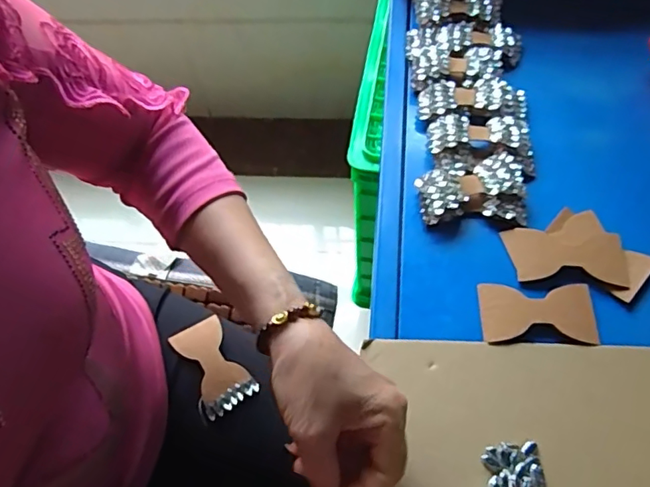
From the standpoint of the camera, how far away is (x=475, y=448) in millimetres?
359

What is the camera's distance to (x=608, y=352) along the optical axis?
38.6 centimetres

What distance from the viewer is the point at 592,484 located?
0.349 meters

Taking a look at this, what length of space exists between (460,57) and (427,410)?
1.178ft

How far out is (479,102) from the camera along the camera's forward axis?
50.6 centimetres

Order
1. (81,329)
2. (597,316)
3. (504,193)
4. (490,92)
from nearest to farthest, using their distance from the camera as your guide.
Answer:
(81,329)
(597,316)
(504,193)
(490,92)

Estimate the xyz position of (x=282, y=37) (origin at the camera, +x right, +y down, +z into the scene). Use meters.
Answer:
(-0.105, -0.506, 1.303)

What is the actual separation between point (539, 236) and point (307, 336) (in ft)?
0.764

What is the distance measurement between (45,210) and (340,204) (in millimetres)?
1022

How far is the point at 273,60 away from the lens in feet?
4.524

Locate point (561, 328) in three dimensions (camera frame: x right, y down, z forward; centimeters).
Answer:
(17.4, 6.3, 39.4)

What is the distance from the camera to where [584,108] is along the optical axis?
0.520m

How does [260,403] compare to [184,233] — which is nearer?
[184,233]

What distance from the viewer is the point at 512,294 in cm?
40.9

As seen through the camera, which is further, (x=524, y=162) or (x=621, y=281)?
(x=524, y=162)

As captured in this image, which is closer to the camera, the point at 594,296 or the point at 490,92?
the point at 594,296

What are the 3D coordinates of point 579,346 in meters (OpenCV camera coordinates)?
(0.185, 0.075, 0.389)

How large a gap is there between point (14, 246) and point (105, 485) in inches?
9.35

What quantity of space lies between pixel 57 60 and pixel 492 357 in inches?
13.33

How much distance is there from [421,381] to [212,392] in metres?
0.183

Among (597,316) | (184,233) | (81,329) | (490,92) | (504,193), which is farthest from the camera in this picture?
(490,92)

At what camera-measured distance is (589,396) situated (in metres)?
0.375

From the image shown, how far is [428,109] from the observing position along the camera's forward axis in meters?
0.517
